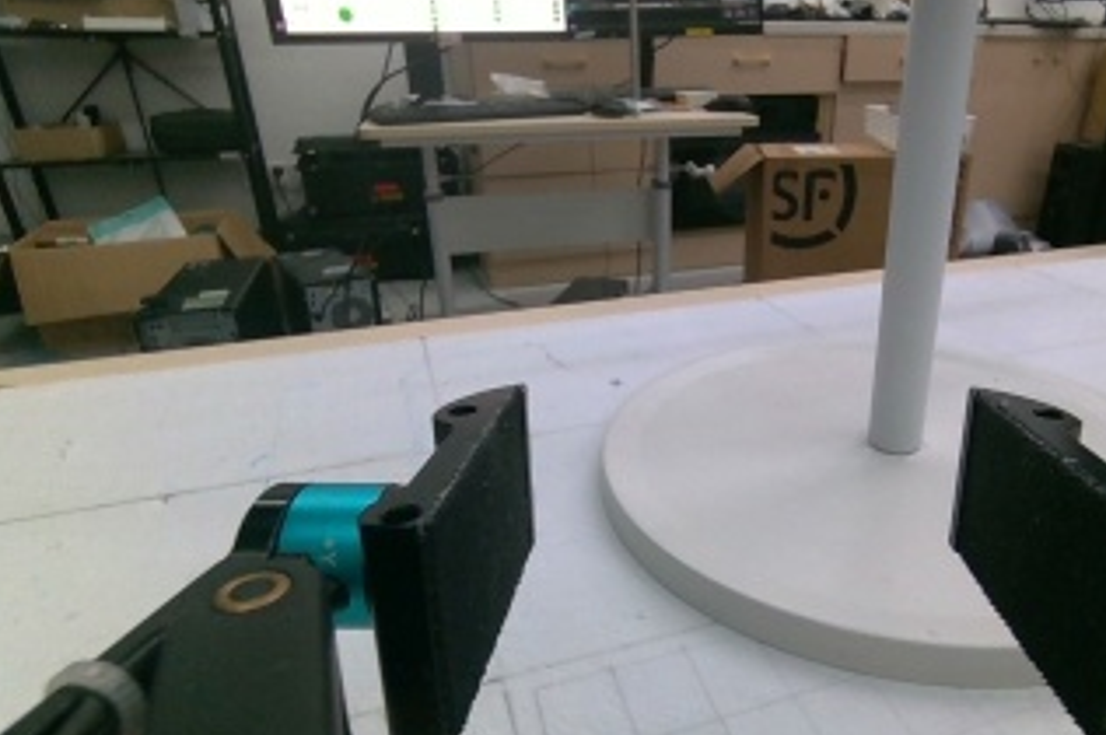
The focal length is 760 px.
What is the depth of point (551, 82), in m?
2.302
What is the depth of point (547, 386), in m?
0.343
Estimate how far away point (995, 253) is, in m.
2.341
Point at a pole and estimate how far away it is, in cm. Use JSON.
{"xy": [918, 215], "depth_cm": 23.2}
